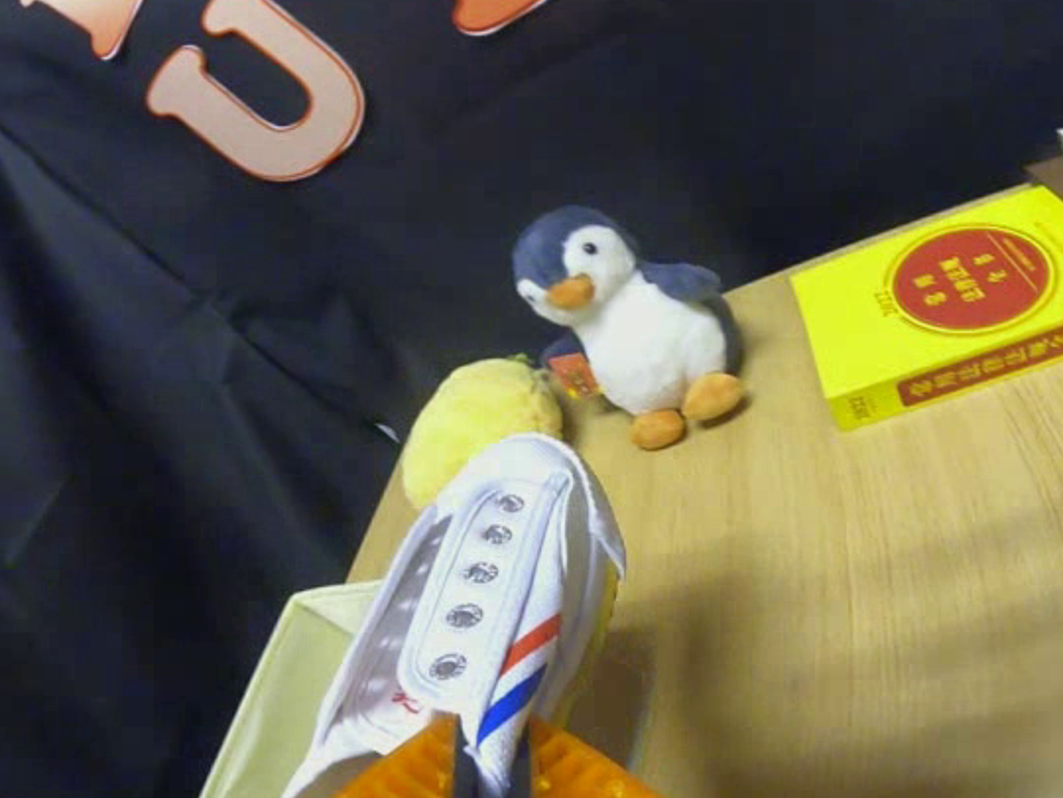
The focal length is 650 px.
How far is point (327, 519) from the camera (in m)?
1.12
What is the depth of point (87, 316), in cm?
93.3
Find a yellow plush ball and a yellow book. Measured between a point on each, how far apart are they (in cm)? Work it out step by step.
Yellow plush ball: at (491, 404), depth ≈ 57.8 cm
Yellow book: at (997, 286), depth ≈ 34.8 cm
Offset in the image plane ≈ 37.7 cm
Depth offset = 57.8 - 34.8 = 23.0 cm
Distance = sqrt(offset in the image plane^2 + depth offset^2) = sqrt(37.7^2 + 23.0^2) = 44.2 cm
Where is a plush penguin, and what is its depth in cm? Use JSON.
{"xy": [648, 316], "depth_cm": 49.9}
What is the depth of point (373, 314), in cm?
101.9
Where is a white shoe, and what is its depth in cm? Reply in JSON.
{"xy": [508, 568], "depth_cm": 16.3}
